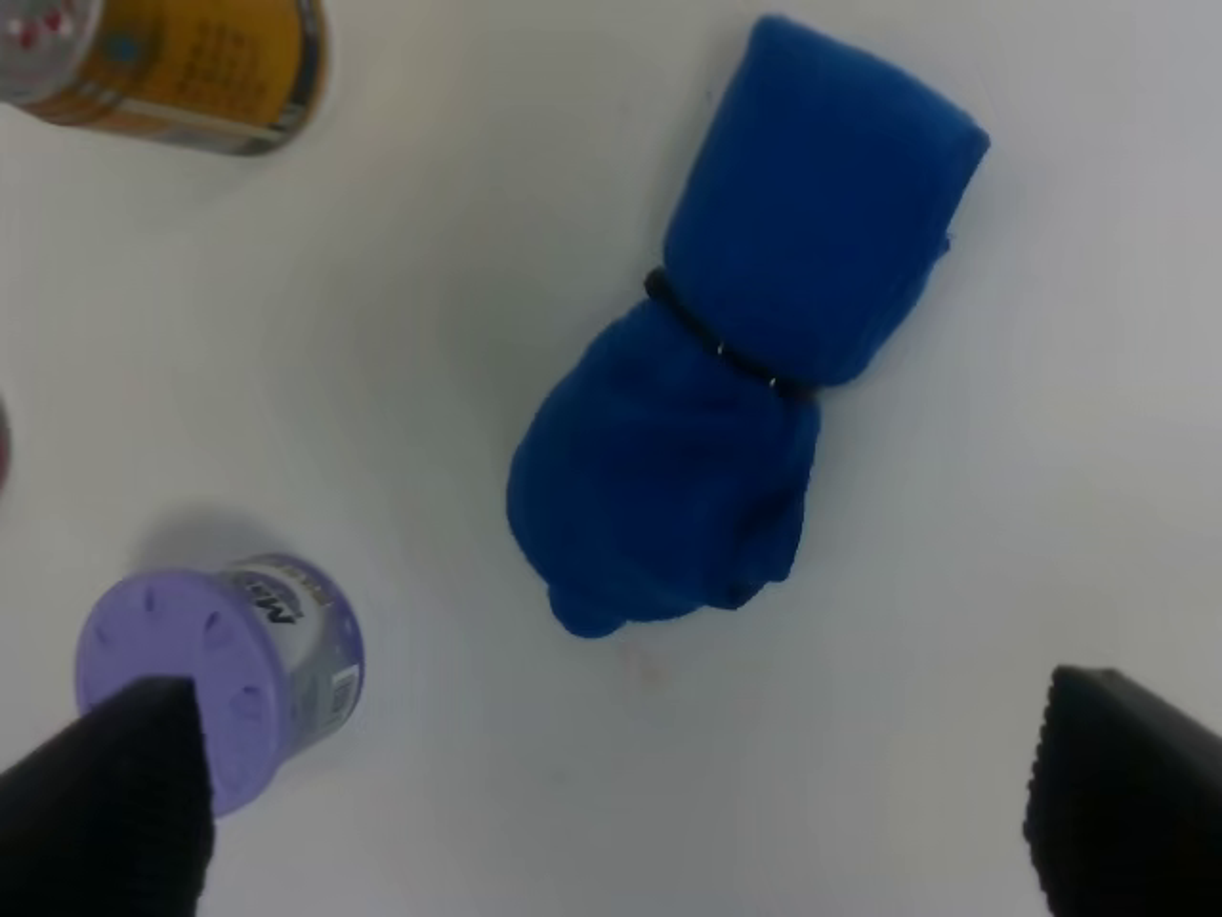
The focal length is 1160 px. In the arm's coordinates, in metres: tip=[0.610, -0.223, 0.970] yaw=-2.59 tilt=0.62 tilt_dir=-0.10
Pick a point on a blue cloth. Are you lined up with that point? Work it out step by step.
Blue cloth: at (659, 476)
Spot straight below the gripper: (988, 550)
Gap right in the image ≈ -0.064 m
Gap up in the image ≈ 0.020 m
Image right, in the arm's axes = (cos(yaw), sin(yaw)) = (cos(-2.59), sin(-2.59)) = (-0.852, -0.524)
Image up, in the arm's axes = (-sin(yaw), cos(yaw)) = (0.524, -0.852)
Move = gap right * image right + gap up * image up = -0.064 * (-0.852, -0.524) + 0.020 * (0.524, -0.852) = (0.065, 0.016) m
New position = tip + move = (0.610, -0.223) + (0.065, 0.016) = (0.675, -0.207) m
Length of the move = sqrt(0.065^2 + 0.016^2) = 0.067 m
Lined up (within 0.02 m)? 0.067 >= 0.02, so no
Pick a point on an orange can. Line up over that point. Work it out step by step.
Orange can: at (205, 75)
Spot straight below the gripper: (988, 550)
Gap right in the image ≈ -0.198 m
Gap up in the image ≈ 0.127 m
Image right, in the arm's axes = (cos(yaw), sin(yaw)) = (cos(-2.59), sin(-2.59)) = (-0.852, -0.524)
Image up, in the arm's axes = (-sin(yaw), cos(yaw)) = (0.524, -0.852)
Move = gap right * image right + gap up * image up = -0.198 * (-0.852, -0.524) + 0.127 * (0.524, -0.852) = (0.235, -0.004) m
New position = tip + move = (0.610, -0.223) + (0.235, -0.004) = (0.845, -0.227) m
Length of the move = sqrt(0.235^2 + (-0.004)^2) = 0.235 m
Lined up before the move (within 0.02 m)? 0.235 >= 0.02, so no
